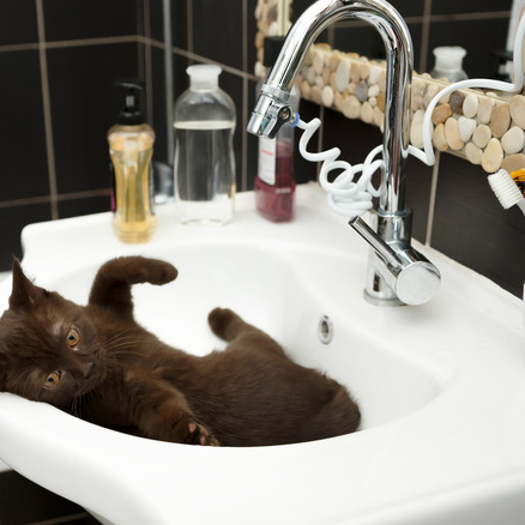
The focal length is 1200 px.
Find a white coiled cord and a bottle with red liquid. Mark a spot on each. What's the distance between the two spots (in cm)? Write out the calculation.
White coiled cord: at (344, 181), depth ≈ 113.1 cm
Bottle with red liquid: at (277, 157), depth ≈ 135.2 cm
Offset in the image plane ≈ 7.2 cm
Depth offset = 135.2 - 113.1 = 22.1 cm
Total distance = √(offset in the image plane² + depth offset²) = √(7.2² + 22.1²) = 23.2 cm
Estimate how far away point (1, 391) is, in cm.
97.7
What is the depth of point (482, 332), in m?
1.097
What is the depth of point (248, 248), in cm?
131.8
